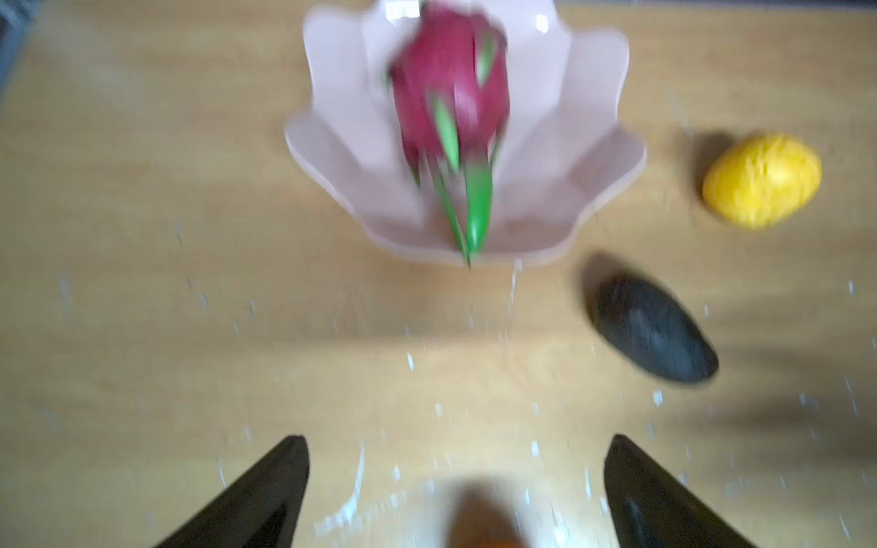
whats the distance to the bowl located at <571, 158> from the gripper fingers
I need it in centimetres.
About 21 cm.
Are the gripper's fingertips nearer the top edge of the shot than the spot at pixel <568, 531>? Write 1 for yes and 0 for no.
1.
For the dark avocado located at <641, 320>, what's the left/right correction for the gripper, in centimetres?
Right: 13 cm.
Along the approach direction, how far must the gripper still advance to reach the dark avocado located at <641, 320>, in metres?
About 0.10 m.
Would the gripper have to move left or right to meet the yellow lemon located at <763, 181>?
Right.
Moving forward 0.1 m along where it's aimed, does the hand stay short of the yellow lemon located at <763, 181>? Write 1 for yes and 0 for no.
1
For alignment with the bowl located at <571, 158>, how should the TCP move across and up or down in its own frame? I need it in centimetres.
Right: 9 cm, up: 6 cm.
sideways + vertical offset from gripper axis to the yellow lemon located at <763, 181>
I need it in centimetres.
Right: 23 cm, up: 4 cm.
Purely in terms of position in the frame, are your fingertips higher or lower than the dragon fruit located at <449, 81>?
Lower.
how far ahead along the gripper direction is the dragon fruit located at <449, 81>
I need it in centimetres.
About 14 cm.
